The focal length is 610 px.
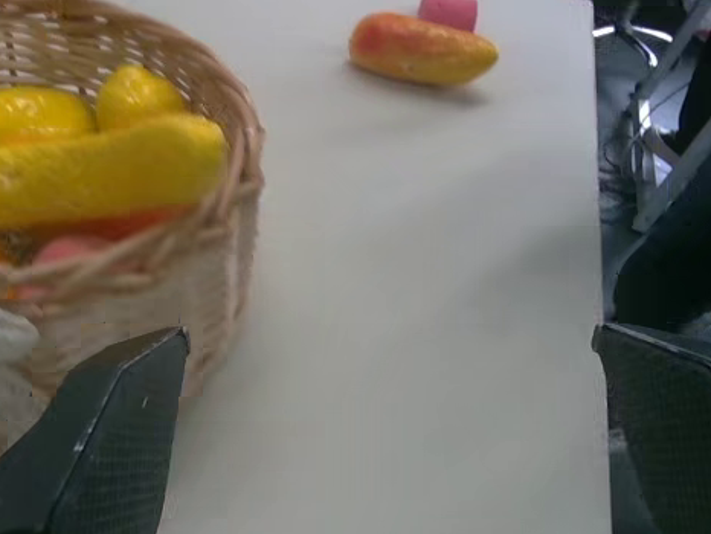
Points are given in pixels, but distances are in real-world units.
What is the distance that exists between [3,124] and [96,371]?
0.850 ft

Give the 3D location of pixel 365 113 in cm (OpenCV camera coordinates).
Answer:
(0.6, -11.0, 44.1)

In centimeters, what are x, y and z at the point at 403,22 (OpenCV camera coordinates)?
(3.5, -18.4, 46.6)

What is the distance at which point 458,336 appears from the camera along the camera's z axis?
1.026 feet

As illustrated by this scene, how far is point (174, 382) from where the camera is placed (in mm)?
92

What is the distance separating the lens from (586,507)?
10.30 inches

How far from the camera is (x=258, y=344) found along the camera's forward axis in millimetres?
279

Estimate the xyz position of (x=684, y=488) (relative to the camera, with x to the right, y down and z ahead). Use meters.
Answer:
(0.042, 0.029, 0.078)

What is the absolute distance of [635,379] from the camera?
9.2cm

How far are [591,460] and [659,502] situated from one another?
214 mm

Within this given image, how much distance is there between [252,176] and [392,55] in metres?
0.286

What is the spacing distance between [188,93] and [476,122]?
9.51 inches

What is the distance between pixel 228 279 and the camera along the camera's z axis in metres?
0.228

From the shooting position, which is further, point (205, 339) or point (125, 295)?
point (205, 339)

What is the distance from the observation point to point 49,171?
8.61 inches

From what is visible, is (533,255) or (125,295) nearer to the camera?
(125,295)

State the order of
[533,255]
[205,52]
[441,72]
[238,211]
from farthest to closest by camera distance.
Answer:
[441,72]
[533,255]
[205,52]
[238,211]

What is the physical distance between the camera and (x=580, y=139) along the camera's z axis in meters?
0.479

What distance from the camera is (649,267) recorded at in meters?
0.972

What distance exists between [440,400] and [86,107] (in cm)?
22.5

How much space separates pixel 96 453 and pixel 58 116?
0.268 meters

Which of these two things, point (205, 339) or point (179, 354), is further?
point (205, 339)

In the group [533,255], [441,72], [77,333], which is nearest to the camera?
[77,333]
